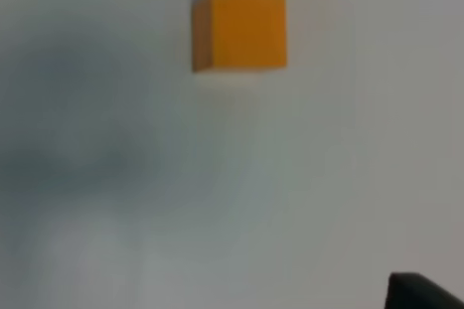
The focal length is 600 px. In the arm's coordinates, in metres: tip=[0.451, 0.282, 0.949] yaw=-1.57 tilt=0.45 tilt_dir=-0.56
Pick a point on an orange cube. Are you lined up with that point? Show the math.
Orange cube: at (238, 25)
Where the gripper would land: (80, 192)
Offset right in the picture ≈ 0.078 m
Offset up in the picture ≈ 0.087 m
Picture right, in the arm's axes = (cos(yaw), sin(yaw)) = (cos(-1.57), sin(-1.57)) = (0.001, -1.000)
Picture up, in the arm's axes = (-sin(yaw), cos(yaw)) = (1.000, 0.001)
Move = offset right * picture right + offset up * picture up = 0.078 * (0.001, -1.000) + 0.087 * (1.000, 0.001) = (0.087, -0.078) m
New position = tip + move = (0.451, 0.282) + (0.087, -0.078) = (0.538, 0.204) m
Distance to move = sqrt(0.087^2 + (-0.078)^2) = 0.117 m
Lined up (within 0.02 m)? 0.117 >= 0.02, so no
